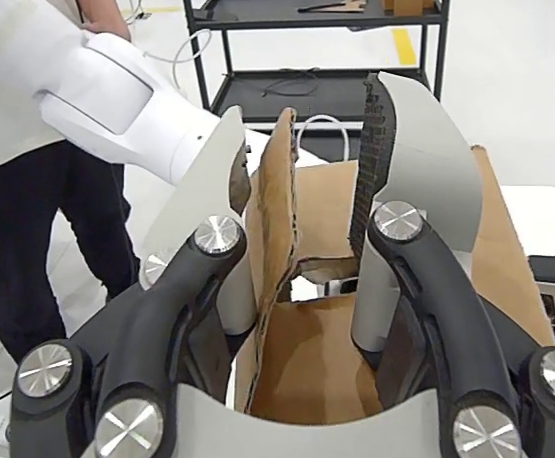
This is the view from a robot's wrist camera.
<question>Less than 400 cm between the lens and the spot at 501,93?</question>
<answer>yes</answer>
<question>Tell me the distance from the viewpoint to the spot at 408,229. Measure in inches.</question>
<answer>3.4 in</answer>
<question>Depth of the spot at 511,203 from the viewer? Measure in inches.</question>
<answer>27.6 in</answer>
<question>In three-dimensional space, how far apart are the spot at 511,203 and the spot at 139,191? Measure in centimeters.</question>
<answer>149.9 cm</answer>
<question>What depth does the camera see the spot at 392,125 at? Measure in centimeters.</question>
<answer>10.6 cm</answer>
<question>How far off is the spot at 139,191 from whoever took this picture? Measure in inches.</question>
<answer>75.1 in</answer>
